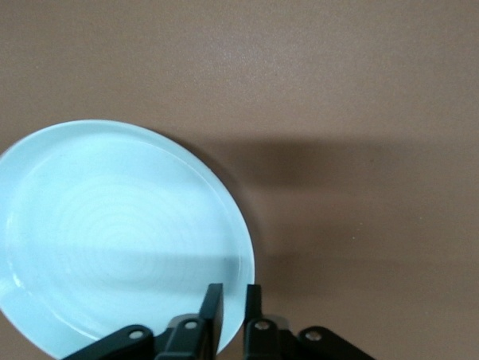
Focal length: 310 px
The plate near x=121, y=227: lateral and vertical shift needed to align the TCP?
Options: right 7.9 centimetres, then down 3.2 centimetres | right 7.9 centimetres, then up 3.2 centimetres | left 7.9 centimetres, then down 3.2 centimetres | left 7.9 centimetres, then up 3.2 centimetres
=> left 7.9 centimetres, then up 3.2 centimetres
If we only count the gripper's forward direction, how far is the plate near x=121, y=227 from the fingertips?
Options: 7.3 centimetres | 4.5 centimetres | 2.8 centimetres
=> 4.5 centimetres
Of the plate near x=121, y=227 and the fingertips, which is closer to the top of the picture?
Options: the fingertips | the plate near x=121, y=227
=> the plate near x=121, y=227
